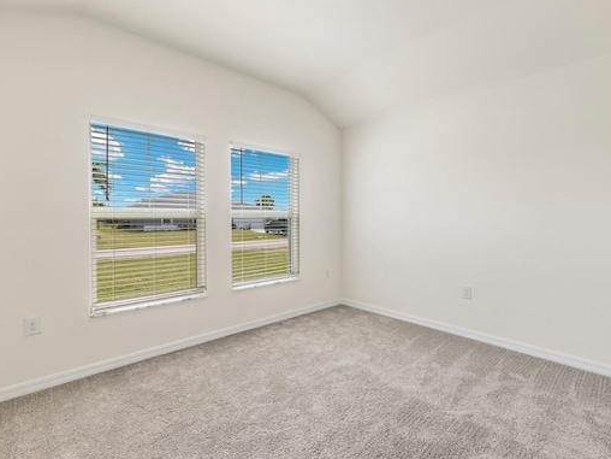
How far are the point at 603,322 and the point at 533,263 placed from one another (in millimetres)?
598

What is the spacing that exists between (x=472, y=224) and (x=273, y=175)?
83.6 inches

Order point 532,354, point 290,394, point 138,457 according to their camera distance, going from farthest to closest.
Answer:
point 532,354
point 290,394
point 138,457

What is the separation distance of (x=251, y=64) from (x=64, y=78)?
152 cm

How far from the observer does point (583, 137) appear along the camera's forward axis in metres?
2.42

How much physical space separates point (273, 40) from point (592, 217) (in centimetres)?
287

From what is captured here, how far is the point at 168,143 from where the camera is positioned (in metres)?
2.91

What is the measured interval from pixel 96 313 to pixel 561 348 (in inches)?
143

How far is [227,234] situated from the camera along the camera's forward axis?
3.26m

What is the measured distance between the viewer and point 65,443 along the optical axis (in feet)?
5.72

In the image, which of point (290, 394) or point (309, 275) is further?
point (309, 275)

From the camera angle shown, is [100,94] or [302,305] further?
[302,305]

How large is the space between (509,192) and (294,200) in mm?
2202

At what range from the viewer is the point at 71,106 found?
7.84 feet

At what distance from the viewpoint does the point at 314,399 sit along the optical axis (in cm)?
211

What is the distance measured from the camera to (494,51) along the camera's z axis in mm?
2552

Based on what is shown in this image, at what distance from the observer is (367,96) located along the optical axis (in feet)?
11.7

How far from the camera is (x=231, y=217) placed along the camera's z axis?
329 cm

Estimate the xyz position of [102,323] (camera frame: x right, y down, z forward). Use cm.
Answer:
(-155, 72, 256)

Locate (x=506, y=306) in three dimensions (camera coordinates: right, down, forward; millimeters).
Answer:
(1803, 685, 2874)

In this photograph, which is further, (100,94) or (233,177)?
(233,177)

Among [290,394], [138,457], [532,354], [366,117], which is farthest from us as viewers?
[366,117]

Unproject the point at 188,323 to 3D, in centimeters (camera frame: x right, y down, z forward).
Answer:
(-106, 85, 301)
